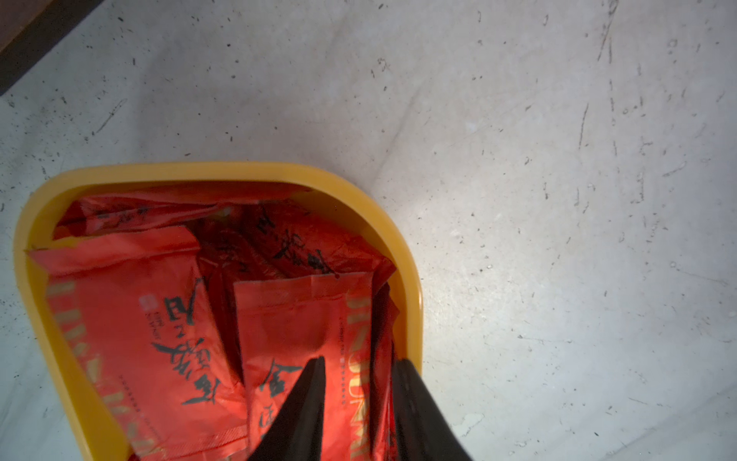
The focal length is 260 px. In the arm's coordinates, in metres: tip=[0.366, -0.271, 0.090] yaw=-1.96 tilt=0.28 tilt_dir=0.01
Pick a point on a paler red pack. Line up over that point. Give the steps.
Paler red pack: pixel (126, 296)
Going straight down, the gripper lands at: (366, 345)
Error right in the image ≈ -0.085 m
Error up in the image ≈ 0.027 m
Image right, in the arm's axes = (cos(yaw), sin(yaw)) = (cos(-1.96), sin(-1.96)) = (-0.379, -0.925)
Image up, in the arm's axes = (-sin(yaw), cos(yaw)) = (0.925, -0.379)
Move = error right * image right + error up * image up = -0.085 * (-0.379, -0.925) + 0.027 * (0.925, -0.379) = (0.057, 0.068) m
Goal = tip + move = (0.366, -0.271) + (0.057, 0.068) = (0.423, -0.203) m
Distance to move = sqrt(0.057^2 + 0.068^2) = 0.089 m
Lined up to begin with (within 0.02 m)? 0.089 >= 0.02, so no
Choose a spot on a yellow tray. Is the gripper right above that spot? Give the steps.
Yellow tray: pixel (70, 188)
Going straight down, the gripper lands at: (366, 345)
Error right in the image ≈ -0.104 m
Error up in the image ≈ 0.063 m
Image right, in the arm's axes = (cos(yaw), sin(yaw)) = (cos(-1.96), sin(-1.96)) = (-0.379, -0.925)
Image up, in the arm's axes = (-sin(yaw), cos(yaw)) = (0.925, -0.379)
Move = error right * image right + error up * image up = -0.104 * (-0.379, -0.925) + 0.063 * (0.925, -0.379) = (0.098, 0.072) m
Goal = tip + move = (0.366, -0.271) + (0.098, 0.072) = (0.464, -0.199) m
Distance to move = sqrt(0.098^2 + 0.072^2) = 0.122 m
Lined up (within 0.02 m)? 0.122 >= 0.02, so no
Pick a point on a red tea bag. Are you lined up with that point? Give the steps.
Red tea bag: pixel (159, 205)
Going straight down, the gripper lands at: (366, 345)
Error right in the image ≈ -0.074 m
Error up in the image ≈ 0.057 m
Image right, in the arm's axes = (cos(yaw), sin(yaw)) = (cos(-1.96), sin(-1.96)) = (-0.379, -0.925)
Image up, in the arm's axes = (-sin(yaw), cos(yaw)) = (0.925, -0.379)
Move = error right * image right + error up * image up = -0.074 * (-0.379, -0.925) + 0.057 * (0.925, -0.379) = (0.081, 0.047) m
Goal = tip + move = (0.366, -0.271) + (0.081, 0.047) = (0.447, -0.224) m
Distance to move = sqrt(0.081^2 + 0.047^2) = 0.094 m
Lined up (within 0.02 m)? 0.094 >= 0.02, so no
